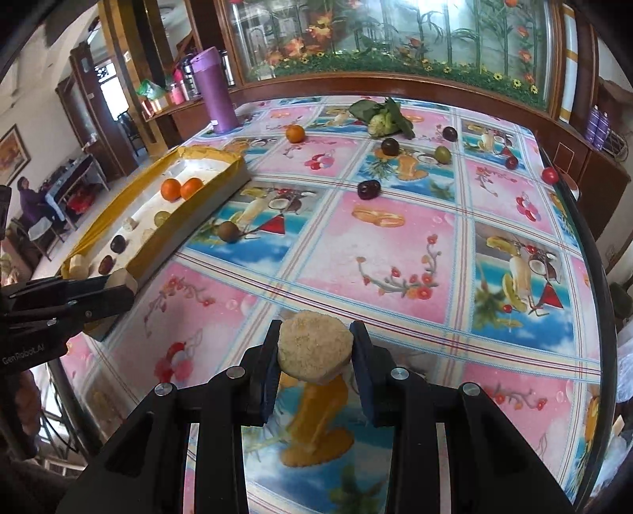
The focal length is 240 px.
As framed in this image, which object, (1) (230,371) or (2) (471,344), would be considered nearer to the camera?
(1) (230,371)

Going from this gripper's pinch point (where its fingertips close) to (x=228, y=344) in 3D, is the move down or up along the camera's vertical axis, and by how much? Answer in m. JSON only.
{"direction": "down", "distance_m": 0.025}

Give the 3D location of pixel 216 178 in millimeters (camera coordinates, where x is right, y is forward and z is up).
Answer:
(-115, 255, 100)

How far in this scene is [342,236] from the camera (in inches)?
8.79

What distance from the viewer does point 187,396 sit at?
0.067m

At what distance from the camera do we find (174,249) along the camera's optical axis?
0.242m

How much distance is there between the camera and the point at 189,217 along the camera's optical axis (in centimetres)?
24.5

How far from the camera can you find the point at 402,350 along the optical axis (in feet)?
0.495

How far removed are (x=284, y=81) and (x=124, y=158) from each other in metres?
3.277

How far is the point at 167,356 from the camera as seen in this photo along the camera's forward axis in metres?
0.168

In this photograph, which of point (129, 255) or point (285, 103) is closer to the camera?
point (129, 255)

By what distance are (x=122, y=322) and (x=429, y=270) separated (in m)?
0.306

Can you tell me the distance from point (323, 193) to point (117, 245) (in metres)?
0.292

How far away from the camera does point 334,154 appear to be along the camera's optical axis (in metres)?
0.325

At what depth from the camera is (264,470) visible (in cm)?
10.9

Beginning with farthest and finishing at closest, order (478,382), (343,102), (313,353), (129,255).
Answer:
(343,102), (129,255), (478,382), (313,353)

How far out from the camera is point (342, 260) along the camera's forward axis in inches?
8.11

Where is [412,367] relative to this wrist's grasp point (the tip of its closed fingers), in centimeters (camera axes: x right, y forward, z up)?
(6.4, 1.3, -3.3)

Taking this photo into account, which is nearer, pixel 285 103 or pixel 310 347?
pixel 310 347

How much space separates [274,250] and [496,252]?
0.214 metres

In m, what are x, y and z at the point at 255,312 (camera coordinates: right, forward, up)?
(-0.047, 0.186, -0.038)

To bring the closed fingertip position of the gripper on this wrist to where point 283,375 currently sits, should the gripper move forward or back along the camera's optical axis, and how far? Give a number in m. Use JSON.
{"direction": "forward", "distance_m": 0.022}

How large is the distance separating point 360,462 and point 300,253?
173 millimetres

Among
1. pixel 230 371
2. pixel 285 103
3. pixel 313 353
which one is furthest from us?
pixel 285 103

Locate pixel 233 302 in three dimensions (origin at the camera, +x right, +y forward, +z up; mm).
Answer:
(-68, 194, -32)

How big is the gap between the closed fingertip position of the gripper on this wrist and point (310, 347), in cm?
3.1

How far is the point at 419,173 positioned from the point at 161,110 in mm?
2104
